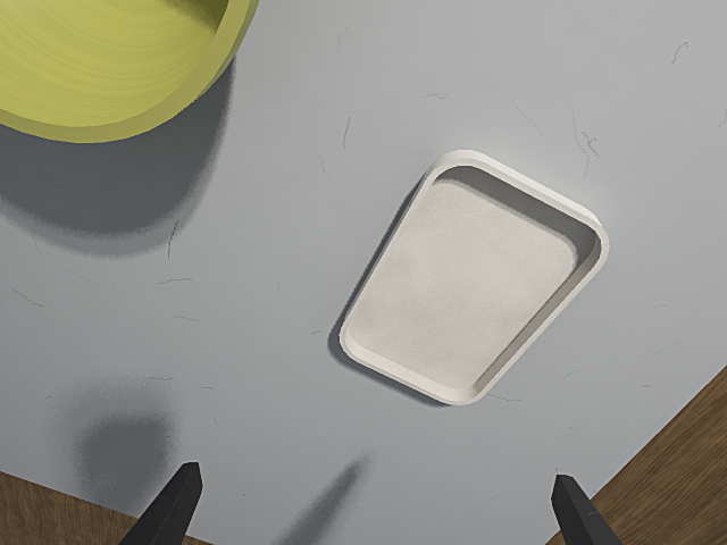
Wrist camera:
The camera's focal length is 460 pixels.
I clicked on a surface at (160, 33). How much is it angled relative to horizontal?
46°
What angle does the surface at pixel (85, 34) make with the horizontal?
50°
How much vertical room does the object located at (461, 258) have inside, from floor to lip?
0.8 cm
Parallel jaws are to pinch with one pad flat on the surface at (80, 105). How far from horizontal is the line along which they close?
18°
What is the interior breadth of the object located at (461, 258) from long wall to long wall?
6.7 cm
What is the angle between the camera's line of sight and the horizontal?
58°
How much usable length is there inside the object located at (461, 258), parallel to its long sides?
10.0 cm
